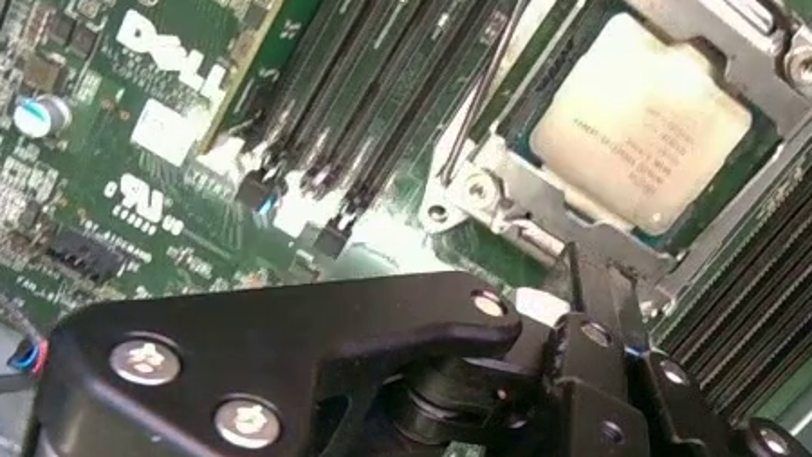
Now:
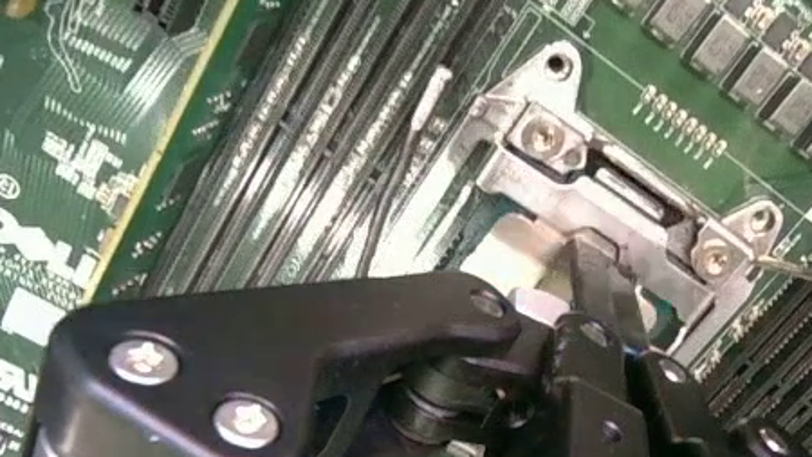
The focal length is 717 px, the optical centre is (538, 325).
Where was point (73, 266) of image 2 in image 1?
[203, 76]
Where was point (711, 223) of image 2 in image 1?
[803, 30]
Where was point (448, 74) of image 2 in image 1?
out of view
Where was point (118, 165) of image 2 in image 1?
out of view
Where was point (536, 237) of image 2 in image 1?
[644, 39]
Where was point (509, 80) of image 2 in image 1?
out of view
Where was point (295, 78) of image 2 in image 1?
out of view
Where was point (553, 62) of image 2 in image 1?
out of view
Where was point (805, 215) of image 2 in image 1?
out of view
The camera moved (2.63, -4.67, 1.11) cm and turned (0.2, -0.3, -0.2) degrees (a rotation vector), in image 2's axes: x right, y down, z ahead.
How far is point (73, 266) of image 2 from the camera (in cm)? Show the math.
In image 1: (203, 76)
Lens distortion: small
Without the rotation = (203, 76) rotated by (-0.2, 0.3, 0.2) degrees = (209, 78)
Parallax in y = 78 - 266 = -188 px
Pixels from centre = 78 - 325 = -247 px
Depth = (focal length * move down - pixels from centre * move ahead) / parallax = (717 * (-4.67) - (-247) * 1.11) / (-188) = (-3348.39 - (-274.17)) / (-188) = -3074.22 / (-188) = 16.4 cm
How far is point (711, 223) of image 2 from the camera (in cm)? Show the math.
In image 1: (803, 30)
Lens distortion: small
Without the rotation = (803, 30) rotated by (-0.2, 0.3, 0.2) degrees = (808, 33)
Parallax in y = 33 - 223 = -190 px
Pixels from centre = 33 - 325 = -292 px
Depth = (focal length * move down - pixels from centre * move ahead) / parallax = (717 * (-4.67) - (-292) * 1.11) / (-190) = (-3348.39 - (-324.12)) / (-190) = -3024.27 / (-190) = 15.9 cm
